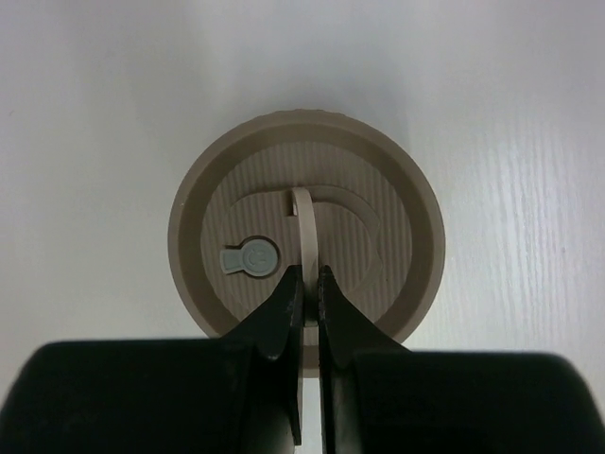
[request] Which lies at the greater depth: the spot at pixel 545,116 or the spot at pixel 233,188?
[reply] The spot at pixel 545,116.
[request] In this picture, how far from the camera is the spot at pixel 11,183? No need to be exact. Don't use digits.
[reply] Twenty-three centimetres.
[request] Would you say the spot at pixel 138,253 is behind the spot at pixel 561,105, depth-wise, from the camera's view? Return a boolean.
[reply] True
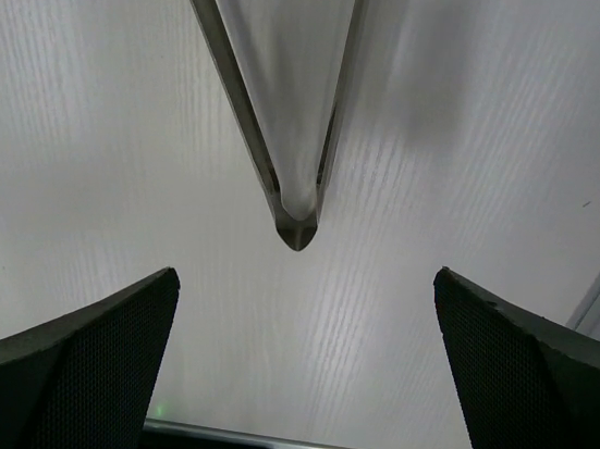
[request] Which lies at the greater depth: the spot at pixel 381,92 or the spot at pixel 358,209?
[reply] The spot at pixel 358,209.
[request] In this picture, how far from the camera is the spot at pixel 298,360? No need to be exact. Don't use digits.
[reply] Twenty-seven centimetres.
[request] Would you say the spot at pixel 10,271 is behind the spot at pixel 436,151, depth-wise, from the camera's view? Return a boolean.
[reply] True
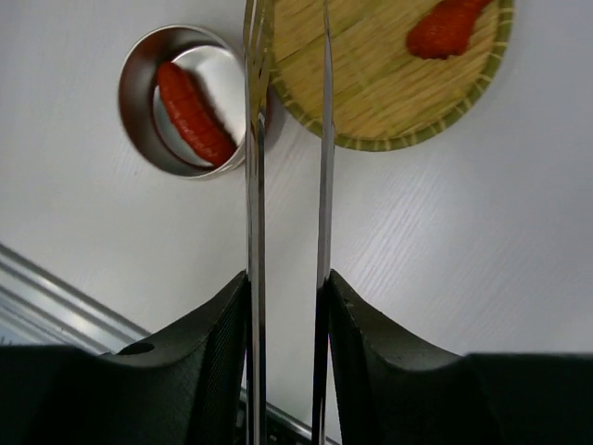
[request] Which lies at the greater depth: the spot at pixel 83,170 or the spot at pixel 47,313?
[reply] The spot at pixel 47,313.
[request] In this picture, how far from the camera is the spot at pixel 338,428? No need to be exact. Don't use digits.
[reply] Thirty-nine centimetres.
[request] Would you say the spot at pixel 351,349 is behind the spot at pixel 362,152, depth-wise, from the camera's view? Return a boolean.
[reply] False
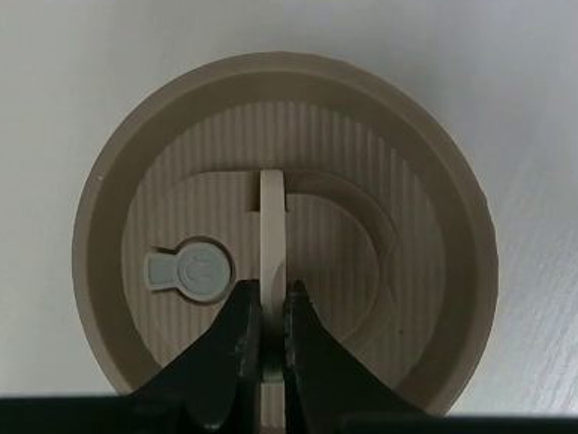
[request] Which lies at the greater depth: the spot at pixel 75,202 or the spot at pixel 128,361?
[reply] The spot at pixel 75,202.
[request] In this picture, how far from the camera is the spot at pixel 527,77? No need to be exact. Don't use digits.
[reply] Nineteen centimetres.
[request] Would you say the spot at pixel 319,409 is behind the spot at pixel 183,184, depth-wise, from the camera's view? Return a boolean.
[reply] False
